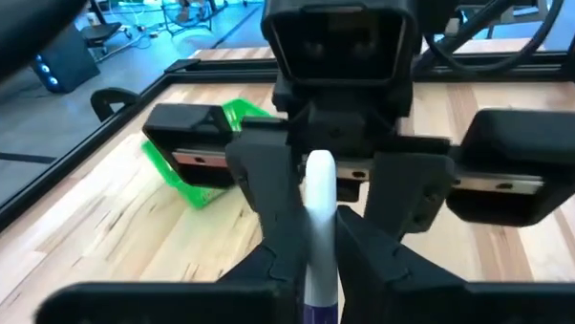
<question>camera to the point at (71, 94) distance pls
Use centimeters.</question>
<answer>Seen from the camera, the point at (71, 94) lies at a depth of 296.2 cm.</answer>
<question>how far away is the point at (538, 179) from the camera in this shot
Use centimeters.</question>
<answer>In camera coordinates, the point at (538, 179) has a depth of 12.1 cm.</answer>
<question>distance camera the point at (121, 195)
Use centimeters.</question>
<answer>The point at (121, 195) is at a depth of 41.1 cm.</answer>
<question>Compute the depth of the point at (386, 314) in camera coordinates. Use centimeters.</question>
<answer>The estimated depth of the point at (386, 314) from the camera is 6.1 cm.</answer>
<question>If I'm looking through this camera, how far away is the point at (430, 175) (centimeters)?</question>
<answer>The point at (430, 175) lies at roughly 10.9 cm from the camera.</answer>
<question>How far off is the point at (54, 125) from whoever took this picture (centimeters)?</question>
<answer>Along the camera's viewing axis, the point at (54, 125) is 249.5 cm out.</answer>
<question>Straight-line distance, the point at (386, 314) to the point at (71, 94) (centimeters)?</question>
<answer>Between the point at (386, 314) and the point at (71, 94), the distance is 362.6 cm.</answer>
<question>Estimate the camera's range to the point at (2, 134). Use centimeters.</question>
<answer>From the viewpoint of this photo, the point at (2, 134) is 251.5 cm away.</answer>
